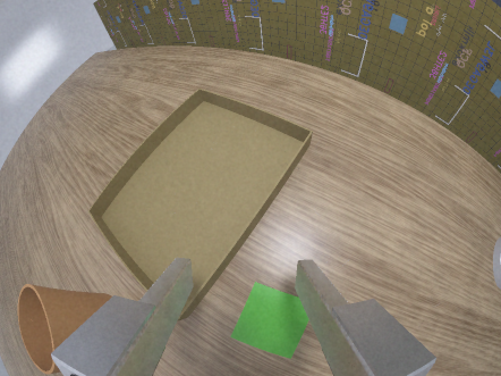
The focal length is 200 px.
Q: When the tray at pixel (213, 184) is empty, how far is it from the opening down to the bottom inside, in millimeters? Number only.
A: 25
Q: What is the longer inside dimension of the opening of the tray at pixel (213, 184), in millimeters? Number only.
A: 240
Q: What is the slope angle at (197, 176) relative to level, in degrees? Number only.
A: 0
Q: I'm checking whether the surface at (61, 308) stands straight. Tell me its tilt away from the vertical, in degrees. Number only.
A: 0
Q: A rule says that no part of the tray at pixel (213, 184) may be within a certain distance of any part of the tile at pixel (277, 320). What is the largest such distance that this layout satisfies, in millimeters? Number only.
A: 32
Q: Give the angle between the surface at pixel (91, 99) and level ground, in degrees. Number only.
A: 0
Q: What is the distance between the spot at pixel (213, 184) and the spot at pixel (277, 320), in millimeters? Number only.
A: 163
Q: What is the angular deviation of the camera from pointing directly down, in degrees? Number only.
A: 26
